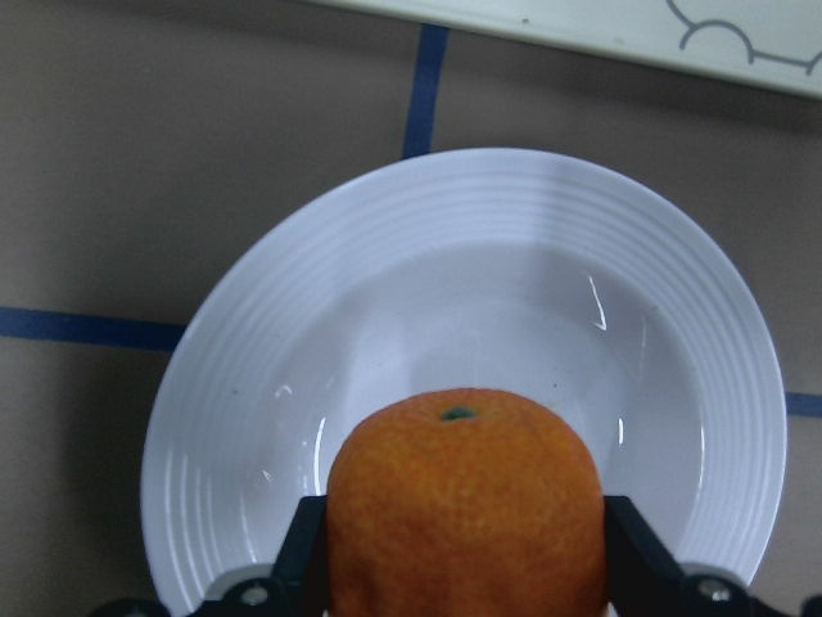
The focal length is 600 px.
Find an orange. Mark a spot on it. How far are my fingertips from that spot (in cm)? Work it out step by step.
Where the fingertips would meet: pixel (460, 524), depth: about 16.0 cm
Orange: pixel (466, 507), depth: about 13.0 cm
Forward = object depth - fingertip depth = 13.0 - 16.0 = -3.0 cm
Right of the fingertips: about -0.1 cm
Down from the fingertips: about -1.5 cm
Total distance = sqrt(forward^2 + right^2 + down^2) = sqrt((-3.0)^2 + (-0.1)^2 + (-1.5)^2) = 3.4 cm
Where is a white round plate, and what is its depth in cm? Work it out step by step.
Location: (529, 273)
Edges: (158, 392), (774, 355)
Size in pixels = sqrt((774 - 158)^2 + (392 - 355)^2) = 617 px
Real size: about 20.8 cm
Distance from the camera = focal length * real size / size in pixels = 600 * 20.8 / 617 = 20.2 cm
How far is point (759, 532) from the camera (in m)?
0.220
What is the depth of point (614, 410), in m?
0.233
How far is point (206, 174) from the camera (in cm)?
20.6
